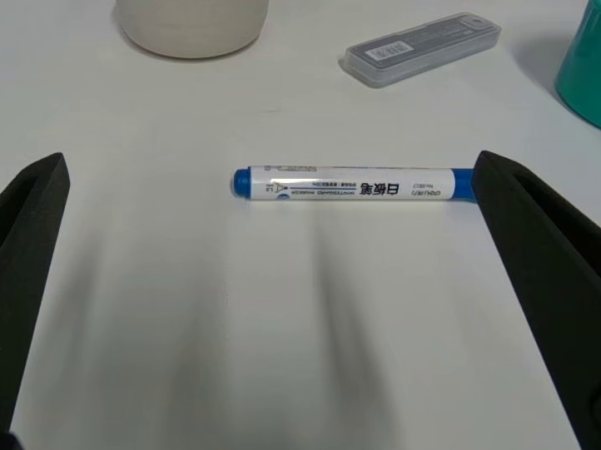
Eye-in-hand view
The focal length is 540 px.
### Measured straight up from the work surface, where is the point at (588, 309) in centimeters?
Its height is 11.2 cm.

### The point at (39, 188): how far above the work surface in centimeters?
Its height is 10.9 cm.

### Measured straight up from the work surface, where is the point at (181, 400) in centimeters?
It's 0.0 cm up.

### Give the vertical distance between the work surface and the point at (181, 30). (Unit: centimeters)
Its height is 2.7 cm.

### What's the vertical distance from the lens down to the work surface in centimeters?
It's 18.0 cm up.

